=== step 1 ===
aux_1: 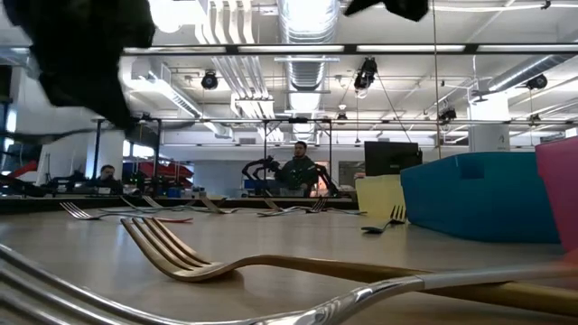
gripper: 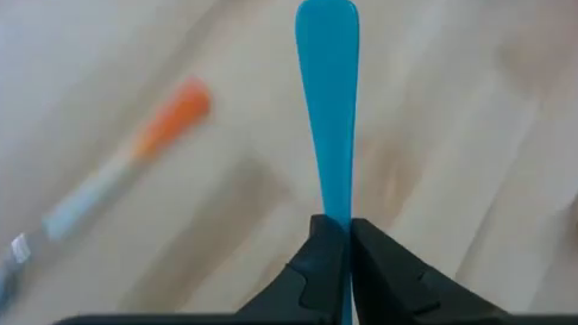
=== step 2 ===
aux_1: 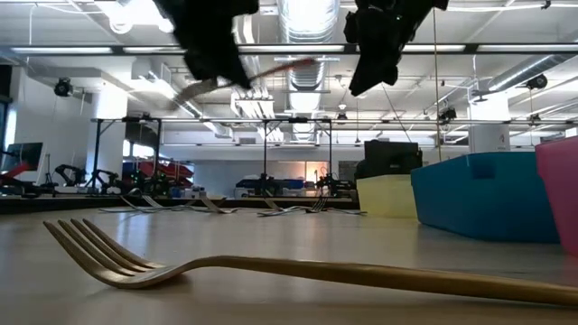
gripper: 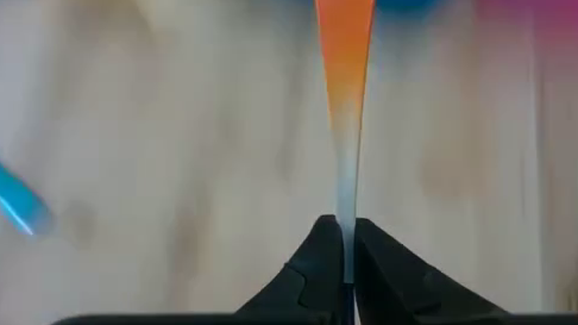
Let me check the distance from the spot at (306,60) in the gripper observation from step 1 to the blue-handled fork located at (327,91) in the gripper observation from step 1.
around 1.0 cm

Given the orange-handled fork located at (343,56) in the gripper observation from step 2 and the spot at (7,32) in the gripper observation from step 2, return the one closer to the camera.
the orange-handled fork located at (343,56) in the gripper observation from step 2

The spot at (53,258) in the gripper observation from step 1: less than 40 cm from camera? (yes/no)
yes

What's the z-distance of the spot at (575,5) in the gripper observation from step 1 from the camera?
around 25.8 cm

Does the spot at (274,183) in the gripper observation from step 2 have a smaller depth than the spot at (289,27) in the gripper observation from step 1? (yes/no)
no

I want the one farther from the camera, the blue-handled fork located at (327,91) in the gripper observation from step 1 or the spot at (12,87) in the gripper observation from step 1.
the spot at (12,87) in the gripper observation from step 1

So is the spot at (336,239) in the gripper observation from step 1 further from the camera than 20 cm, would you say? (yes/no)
no

